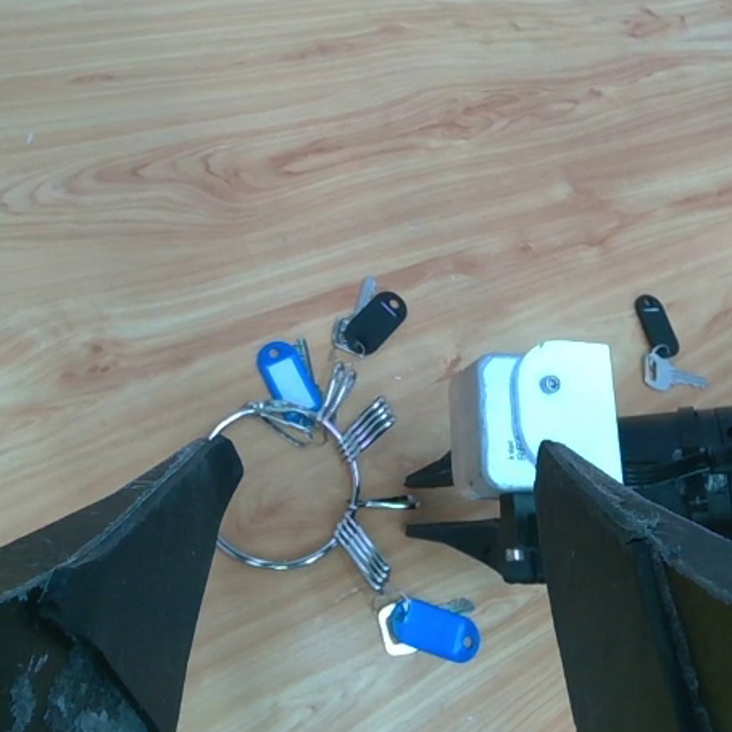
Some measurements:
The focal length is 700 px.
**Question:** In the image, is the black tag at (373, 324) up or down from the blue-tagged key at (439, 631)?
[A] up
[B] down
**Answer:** [A] up

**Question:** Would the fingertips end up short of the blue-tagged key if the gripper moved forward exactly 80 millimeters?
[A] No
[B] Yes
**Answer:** [A] No

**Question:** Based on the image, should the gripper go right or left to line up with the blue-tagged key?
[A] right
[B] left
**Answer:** [A] right

